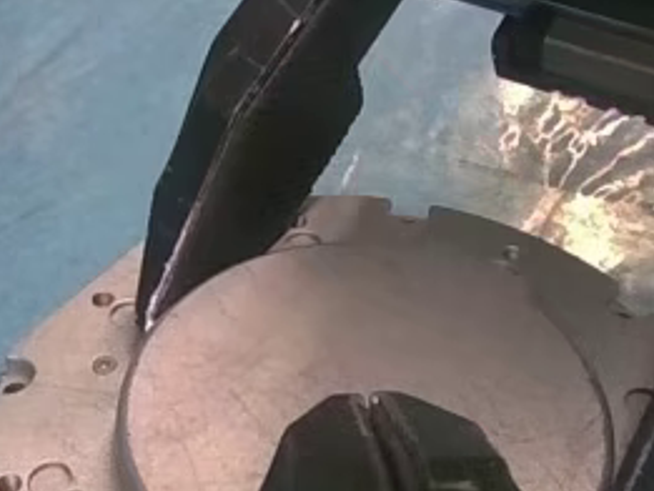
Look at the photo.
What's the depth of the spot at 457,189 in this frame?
8.6 in
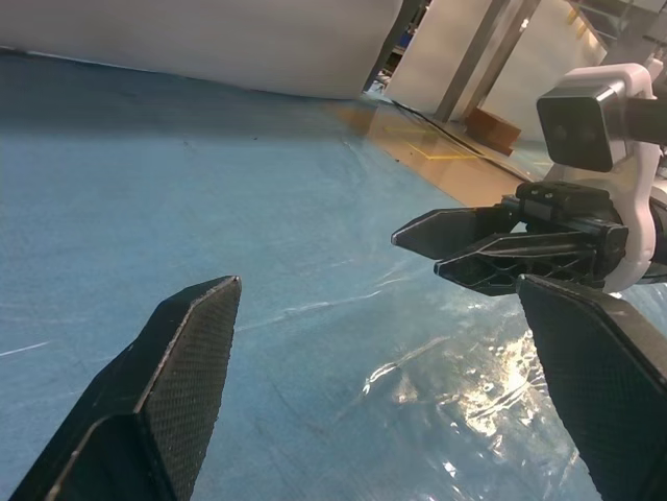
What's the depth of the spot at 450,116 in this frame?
39.5 in
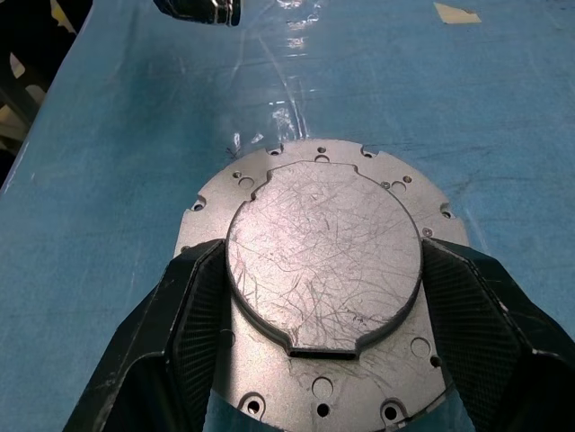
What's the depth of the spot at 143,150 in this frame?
6.8 in
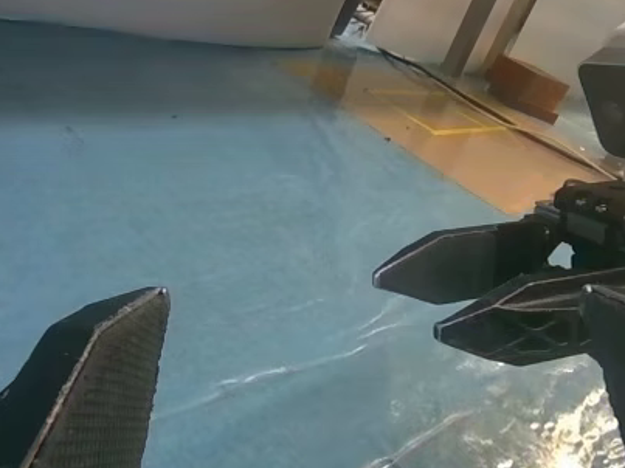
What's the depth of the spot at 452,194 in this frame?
22.1 in
